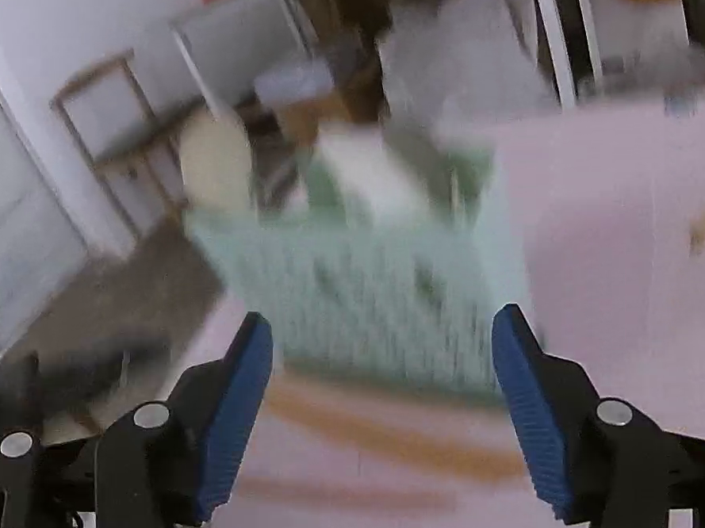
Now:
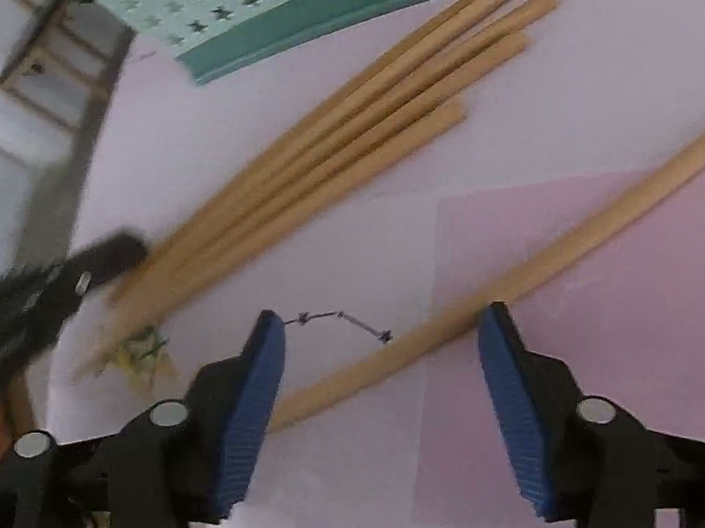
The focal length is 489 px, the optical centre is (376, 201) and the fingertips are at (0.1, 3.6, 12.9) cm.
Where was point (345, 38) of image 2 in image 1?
[397, 408]
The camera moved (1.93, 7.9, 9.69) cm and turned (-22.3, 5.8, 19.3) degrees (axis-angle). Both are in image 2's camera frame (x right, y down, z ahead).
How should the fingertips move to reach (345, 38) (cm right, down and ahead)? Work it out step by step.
In image 1: (397, 408)
Lens distortion: too large to triangulate
Depth by eye ~ 20.5 cm
Right of the camera ~ -1.4 cm
Down from the camera ~ -7.1 cm
Offset = (right, down, depth) - fingertips = (-1.4, -7.1, 20.5) - (0.1, 3.6, 12.9) = (-1.5, -10.7, 7.6) cm
Between the fingers? no
